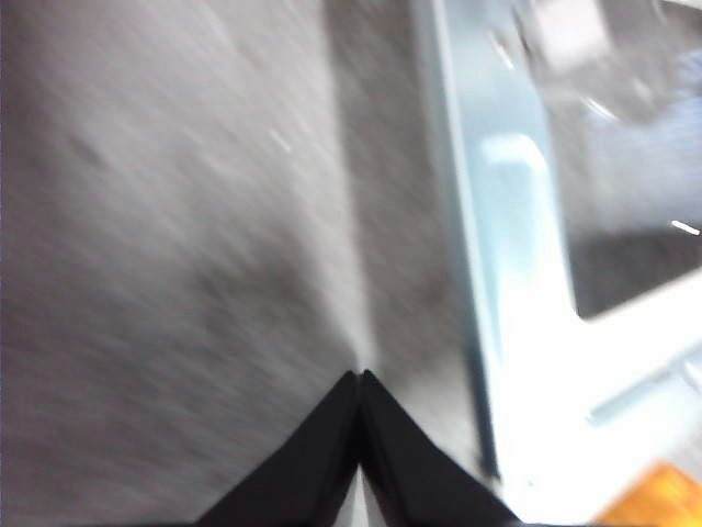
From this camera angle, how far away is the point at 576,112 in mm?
185

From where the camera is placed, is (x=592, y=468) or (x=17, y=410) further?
(x=592, y=468)

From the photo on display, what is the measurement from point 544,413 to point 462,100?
7.2 cm

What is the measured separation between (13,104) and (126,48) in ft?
0.08

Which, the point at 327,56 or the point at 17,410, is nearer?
the point at 17,410

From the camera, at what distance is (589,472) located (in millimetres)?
110

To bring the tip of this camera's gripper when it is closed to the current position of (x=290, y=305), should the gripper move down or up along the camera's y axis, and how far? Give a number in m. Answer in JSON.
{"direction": "up", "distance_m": 0.020}

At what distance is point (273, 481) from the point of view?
0.08 meters

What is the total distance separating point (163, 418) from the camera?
9.9 centimetres

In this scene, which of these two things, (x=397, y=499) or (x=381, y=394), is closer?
(x=397, y=499)

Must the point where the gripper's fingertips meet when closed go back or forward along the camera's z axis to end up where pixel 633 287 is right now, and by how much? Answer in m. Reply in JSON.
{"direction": "forward", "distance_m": 0.079}

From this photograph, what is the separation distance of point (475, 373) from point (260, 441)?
0.05 meters

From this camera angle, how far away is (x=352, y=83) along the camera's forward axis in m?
0.13

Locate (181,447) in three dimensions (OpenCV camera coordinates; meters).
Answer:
(-0.036, 0.037, 0.101)

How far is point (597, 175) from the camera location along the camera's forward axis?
0.633ft

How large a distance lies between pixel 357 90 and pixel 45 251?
8.0 cm

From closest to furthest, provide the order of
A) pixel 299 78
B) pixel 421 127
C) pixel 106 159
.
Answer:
pixel 106 159 < pixel 299 78 < pixel 421 127

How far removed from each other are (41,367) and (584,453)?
11.0cm

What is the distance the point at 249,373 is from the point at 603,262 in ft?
0.48

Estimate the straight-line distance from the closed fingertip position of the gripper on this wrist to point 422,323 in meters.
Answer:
0.03

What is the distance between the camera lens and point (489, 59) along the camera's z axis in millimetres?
127

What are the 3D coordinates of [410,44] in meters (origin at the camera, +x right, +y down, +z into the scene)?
(0.014, -0.061, 0.140)

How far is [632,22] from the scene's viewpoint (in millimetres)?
212

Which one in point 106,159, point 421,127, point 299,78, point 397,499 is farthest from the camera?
point 421,127

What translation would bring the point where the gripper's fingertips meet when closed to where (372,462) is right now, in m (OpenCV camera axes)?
(0.001, 0.007, -0.030)

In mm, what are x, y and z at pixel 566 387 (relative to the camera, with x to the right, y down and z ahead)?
(45, 27, 109)

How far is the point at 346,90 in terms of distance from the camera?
12.7 cm
